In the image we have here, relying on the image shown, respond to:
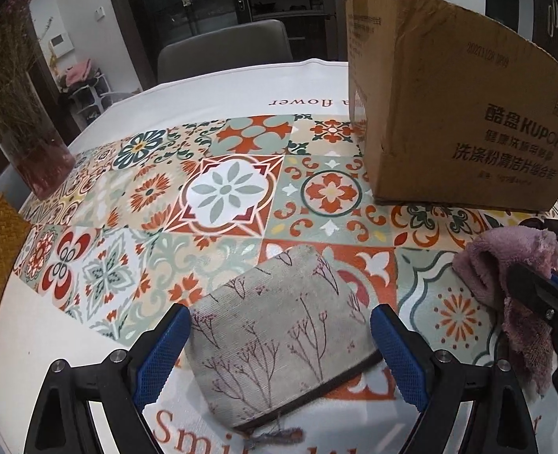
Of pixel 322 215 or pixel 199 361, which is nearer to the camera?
pixel 199 361

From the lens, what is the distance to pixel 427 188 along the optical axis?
15.5cm

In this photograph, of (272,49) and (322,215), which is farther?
(272,49)

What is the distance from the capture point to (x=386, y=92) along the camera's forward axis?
0.373 ft

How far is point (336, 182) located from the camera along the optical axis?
199 millimetres

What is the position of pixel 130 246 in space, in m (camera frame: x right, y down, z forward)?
(-0.134, 0.016, 0.189)

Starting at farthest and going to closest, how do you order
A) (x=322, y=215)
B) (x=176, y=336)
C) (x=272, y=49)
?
(x=272, y=49), (x=322, y=215), (x=176, y=336)

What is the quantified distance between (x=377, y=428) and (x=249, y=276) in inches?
4.40

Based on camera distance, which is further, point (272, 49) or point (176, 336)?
point (272, 49)

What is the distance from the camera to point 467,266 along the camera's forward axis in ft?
0.409

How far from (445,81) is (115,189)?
33.6 cm

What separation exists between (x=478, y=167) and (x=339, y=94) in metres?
0.254

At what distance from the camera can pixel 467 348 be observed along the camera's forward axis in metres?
0.102

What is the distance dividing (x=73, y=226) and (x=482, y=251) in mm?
409

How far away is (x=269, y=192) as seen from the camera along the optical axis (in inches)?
7.96

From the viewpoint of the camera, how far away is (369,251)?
0.156 metres

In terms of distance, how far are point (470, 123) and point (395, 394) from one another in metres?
0.167

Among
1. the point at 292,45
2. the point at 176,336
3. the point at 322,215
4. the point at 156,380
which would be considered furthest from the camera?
the point at 292,45

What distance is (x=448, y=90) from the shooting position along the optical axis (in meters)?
0.094

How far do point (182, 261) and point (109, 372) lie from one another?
0.397 feet

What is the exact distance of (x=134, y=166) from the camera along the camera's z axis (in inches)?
10.85

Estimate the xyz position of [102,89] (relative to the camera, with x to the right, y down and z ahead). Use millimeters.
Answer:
(-1284, -1029, 1207)

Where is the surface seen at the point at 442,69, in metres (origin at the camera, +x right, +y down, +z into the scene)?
(0.086, -0.085, 0.086)
